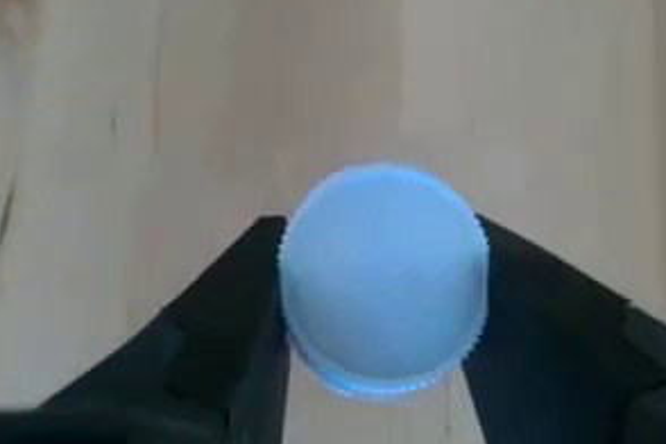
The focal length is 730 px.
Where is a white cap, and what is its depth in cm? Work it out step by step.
Pixel: (386, 248)
Endpoints: (383, 164), (383, 399)
Size in pixels = 399 - 164 = 235 px
Real size ≈ 2.9 cm
Depth = focal length × real size / size in pixels = 730 × 2.9 / 235 = 9.0 cm
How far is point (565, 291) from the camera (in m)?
0.077
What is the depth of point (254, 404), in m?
0.066
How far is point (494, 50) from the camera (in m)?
0.279
